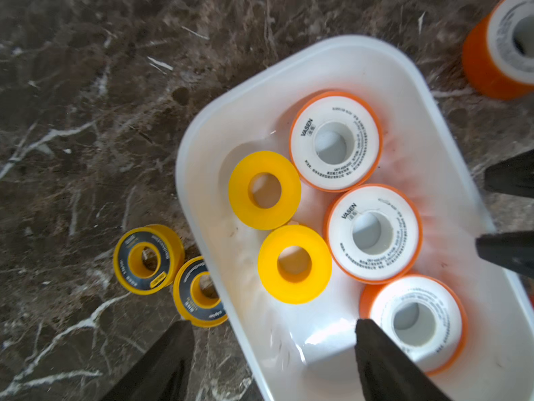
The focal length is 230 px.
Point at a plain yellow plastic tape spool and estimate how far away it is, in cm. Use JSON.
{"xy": [260, 163], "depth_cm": 17.7}
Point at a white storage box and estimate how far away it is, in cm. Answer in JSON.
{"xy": [296, 340], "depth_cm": 20.1}
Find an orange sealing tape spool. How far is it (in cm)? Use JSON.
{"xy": [433, 321], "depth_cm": 17.2}
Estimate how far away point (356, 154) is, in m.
0.174
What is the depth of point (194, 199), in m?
0.145
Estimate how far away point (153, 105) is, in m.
0.213
